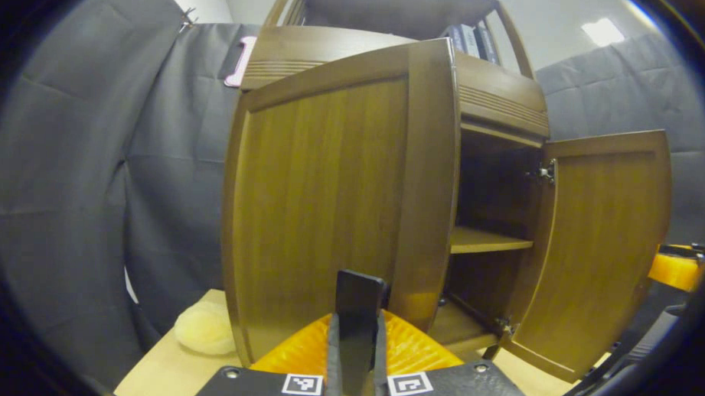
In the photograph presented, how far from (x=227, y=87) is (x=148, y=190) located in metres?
0.425

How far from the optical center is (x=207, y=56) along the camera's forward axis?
583mm

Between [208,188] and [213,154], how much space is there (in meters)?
0.107

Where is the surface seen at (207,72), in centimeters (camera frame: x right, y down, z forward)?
(-46.5, -45.5, 58.6)

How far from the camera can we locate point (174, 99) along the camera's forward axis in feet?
1.791

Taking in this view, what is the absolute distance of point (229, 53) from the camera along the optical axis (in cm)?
61.1

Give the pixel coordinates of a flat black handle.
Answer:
[357, 310]

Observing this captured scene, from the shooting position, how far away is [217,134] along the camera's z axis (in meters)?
0.597

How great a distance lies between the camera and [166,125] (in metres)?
0.539

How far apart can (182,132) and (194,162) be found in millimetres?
114

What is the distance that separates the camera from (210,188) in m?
0.588

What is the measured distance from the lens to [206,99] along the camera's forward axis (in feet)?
1.921

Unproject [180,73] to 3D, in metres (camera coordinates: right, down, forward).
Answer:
(-0.561, -0.455, 0.550)

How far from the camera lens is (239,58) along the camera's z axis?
624 millimetres

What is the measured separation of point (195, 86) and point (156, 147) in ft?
0.816
